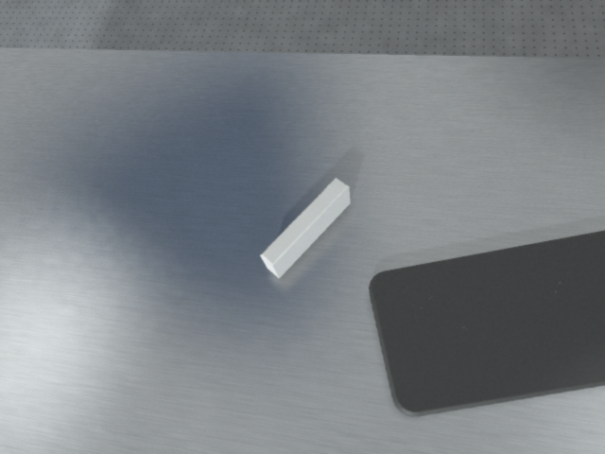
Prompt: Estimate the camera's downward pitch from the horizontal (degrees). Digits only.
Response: 63

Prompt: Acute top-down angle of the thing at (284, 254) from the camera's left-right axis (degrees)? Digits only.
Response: 47

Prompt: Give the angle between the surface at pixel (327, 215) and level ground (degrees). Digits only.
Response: 89

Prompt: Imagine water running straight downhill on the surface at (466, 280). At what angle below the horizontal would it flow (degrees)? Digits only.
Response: 0

